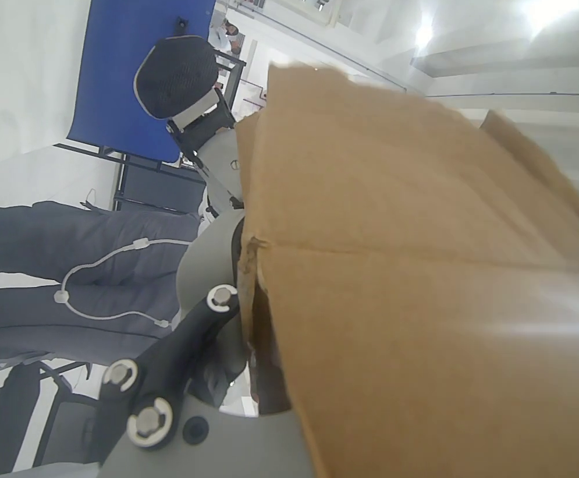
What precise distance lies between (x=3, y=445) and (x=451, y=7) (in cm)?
615.1

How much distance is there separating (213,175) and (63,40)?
13.83 inches

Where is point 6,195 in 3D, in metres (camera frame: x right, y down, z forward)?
(-1.586, -0.243, 1.343)

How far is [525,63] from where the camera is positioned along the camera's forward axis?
147.09 inches

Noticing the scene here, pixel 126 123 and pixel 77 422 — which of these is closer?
pixel 126 123

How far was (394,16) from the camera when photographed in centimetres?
471.7

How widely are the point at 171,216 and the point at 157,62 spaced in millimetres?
745

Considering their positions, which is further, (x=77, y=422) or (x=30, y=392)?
(x=77, y=422)

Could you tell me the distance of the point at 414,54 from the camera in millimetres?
4674

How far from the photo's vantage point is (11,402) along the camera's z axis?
887 millimetres

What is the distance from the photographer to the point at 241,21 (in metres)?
4.462

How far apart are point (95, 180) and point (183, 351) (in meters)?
3.701

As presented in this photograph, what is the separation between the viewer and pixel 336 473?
0.171 ft

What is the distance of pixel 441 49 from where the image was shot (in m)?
4.319

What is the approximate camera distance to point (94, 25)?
1.318 ft

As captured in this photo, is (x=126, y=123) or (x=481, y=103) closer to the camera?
(x=126, y=123)

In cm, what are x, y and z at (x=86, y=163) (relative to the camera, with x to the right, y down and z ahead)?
(-209.5, -78.6, 262.8)

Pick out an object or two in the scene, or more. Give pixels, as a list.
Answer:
- carton (421, 291)
